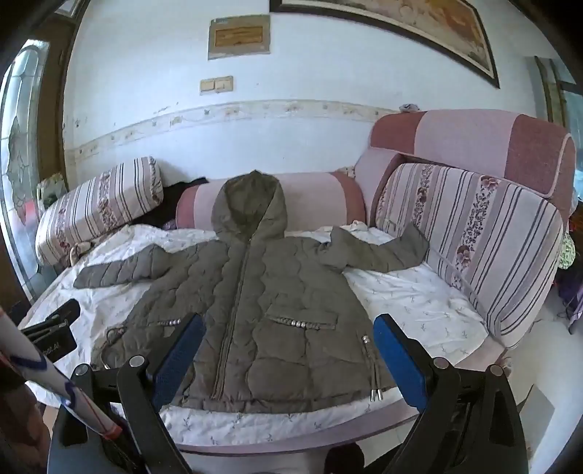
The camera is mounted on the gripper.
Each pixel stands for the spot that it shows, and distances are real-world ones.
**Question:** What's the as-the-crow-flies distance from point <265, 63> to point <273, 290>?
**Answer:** 43.6 inches

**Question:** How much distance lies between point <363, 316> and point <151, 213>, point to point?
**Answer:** 37.2 inches

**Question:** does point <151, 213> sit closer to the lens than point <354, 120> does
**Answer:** yes

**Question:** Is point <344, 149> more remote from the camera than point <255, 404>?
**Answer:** yes

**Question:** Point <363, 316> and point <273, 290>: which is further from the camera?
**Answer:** point <273, 290>

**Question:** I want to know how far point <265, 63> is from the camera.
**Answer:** 33.2 inches

